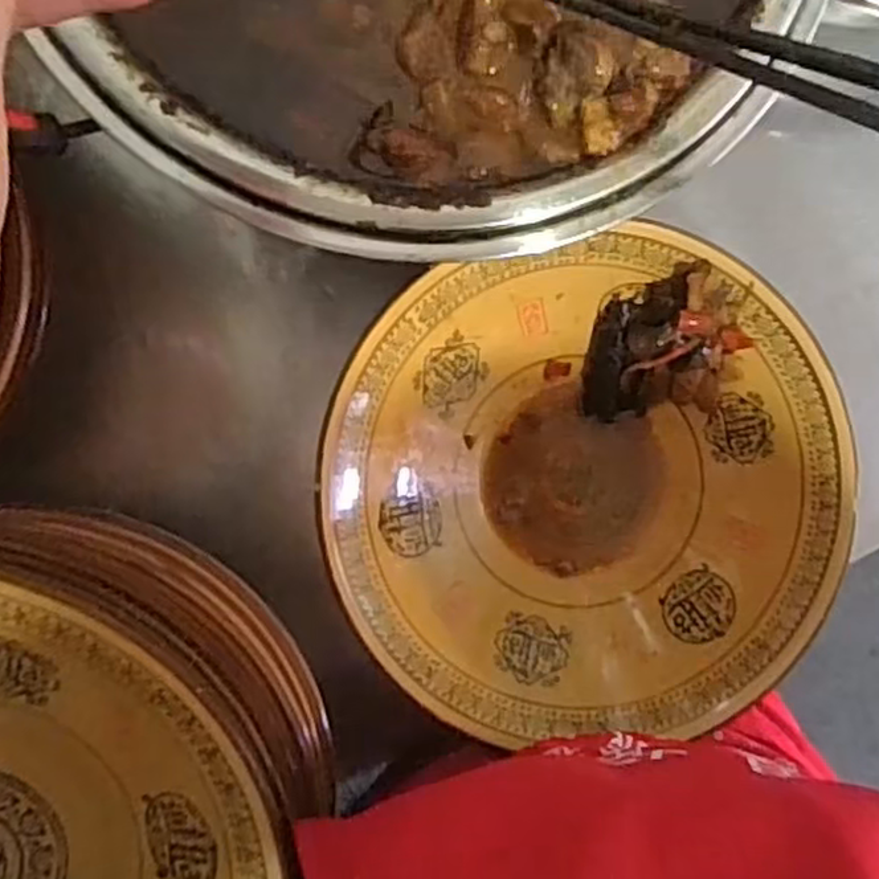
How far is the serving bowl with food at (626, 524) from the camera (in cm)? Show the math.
Edge pixels: (317, 483), (857, 483)
Physical size ≈ 26.6 cm
Size in the image = 857 − 317 = 540 px
Focal length ≈ 890 px
Distance = focal length × physical size ÷ size in the image = 890 × 26.6 ÷ 540 = 43.8 cm
